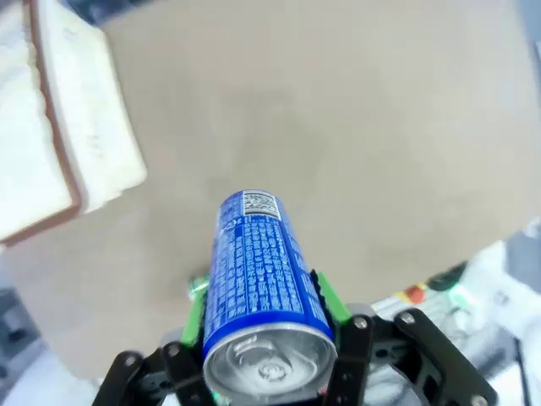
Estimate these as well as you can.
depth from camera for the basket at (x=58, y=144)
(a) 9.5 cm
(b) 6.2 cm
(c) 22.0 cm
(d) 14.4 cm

(c) 22.0 cm

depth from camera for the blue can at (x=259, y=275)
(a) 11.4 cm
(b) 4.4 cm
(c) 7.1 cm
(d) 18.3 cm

(a) 11.4 cm

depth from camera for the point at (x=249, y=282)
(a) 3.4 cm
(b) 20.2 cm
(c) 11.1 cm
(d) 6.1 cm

(c) 11.1 cm

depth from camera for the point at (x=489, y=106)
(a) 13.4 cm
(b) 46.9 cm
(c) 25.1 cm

(b) 46.9 cm

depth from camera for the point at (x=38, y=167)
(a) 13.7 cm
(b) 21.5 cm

(b) 21.5 cm

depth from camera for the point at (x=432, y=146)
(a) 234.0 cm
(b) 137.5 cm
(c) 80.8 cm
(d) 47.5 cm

(d) 47.5 cm

